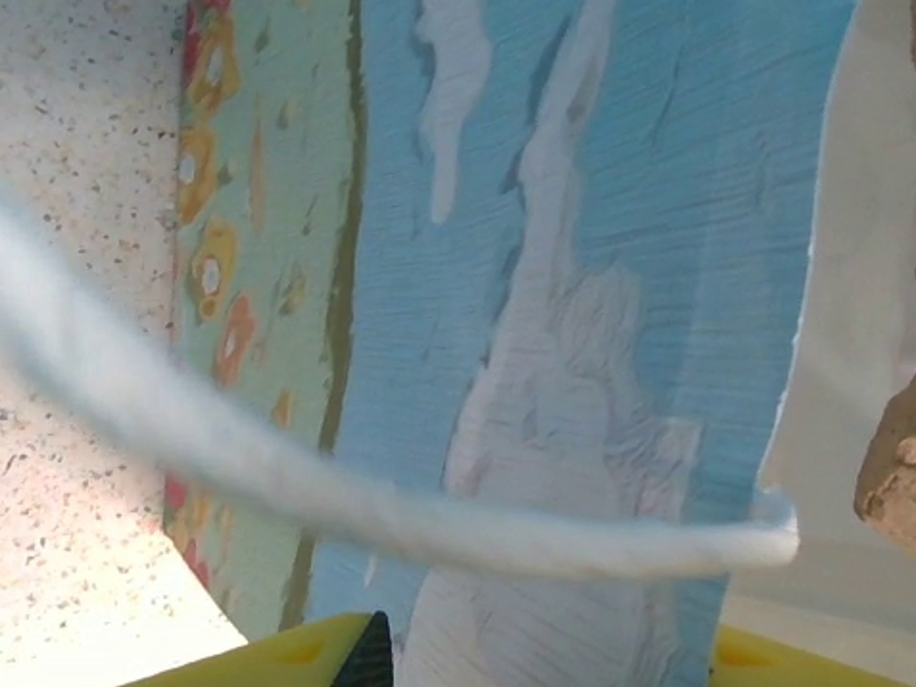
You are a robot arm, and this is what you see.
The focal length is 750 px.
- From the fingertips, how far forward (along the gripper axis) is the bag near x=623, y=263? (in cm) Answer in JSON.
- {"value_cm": 1.6}
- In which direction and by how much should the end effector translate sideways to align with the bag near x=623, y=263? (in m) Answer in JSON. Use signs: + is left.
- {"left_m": -0.012}
